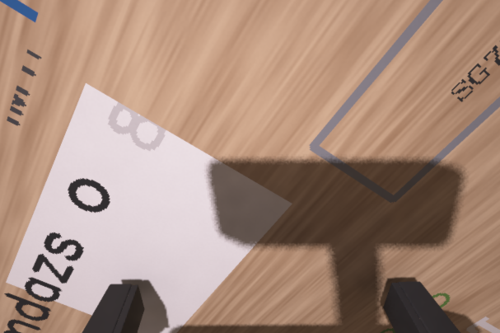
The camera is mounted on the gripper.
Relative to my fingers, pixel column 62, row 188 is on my left.
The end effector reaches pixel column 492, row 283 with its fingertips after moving 0.09 meters right, 0.00 meters up and 0.01 meters forward.
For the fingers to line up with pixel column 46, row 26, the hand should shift 0.06 meters left.
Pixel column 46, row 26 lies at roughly 0.07 meters from the camera.
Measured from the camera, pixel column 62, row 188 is 0.09 meters away.
